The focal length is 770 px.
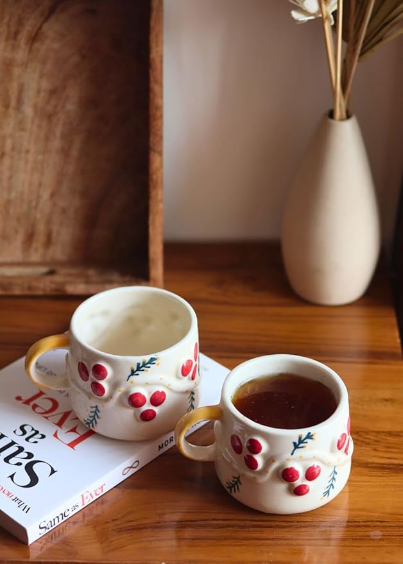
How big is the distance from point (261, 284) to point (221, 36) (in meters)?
0.27

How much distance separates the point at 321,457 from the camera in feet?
1.77

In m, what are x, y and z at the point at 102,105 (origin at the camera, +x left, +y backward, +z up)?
(0.10, -0.80, 0.18)

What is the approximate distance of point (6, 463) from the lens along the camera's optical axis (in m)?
0.60

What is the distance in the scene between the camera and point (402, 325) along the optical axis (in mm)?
841

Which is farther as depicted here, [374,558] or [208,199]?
[208,199]

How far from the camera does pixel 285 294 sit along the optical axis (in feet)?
2.77

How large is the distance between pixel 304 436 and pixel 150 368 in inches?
5.1

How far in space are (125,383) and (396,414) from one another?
25 cm

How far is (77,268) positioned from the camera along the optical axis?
33.5 inches

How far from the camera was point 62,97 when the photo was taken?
0.80 m

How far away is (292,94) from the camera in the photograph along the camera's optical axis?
0.86 meters

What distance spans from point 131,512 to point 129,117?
16.4 inches

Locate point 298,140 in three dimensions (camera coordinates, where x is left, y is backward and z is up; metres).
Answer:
(-0.11, -0.89, 0.16)

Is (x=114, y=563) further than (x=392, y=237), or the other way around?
(x=392, y=237)

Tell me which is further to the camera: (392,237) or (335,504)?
(392,237)

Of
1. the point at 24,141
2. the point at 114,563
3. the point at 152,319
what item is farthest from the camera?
the point at 24,141

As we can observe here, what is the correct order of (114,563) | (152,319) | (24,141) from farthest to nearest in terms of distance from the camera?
(24,141) → (152,319) → (114,563)

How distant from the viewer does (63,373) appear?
69 cm

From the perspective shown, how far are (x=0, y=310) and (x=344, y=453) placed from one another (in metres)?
0.42

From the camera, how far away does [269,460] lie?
1.76 ft

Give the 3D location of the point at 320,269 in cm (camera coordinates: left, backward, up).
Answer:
(-12, -79, 1)

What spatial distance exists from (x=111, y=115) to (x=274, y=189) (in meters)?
0.22
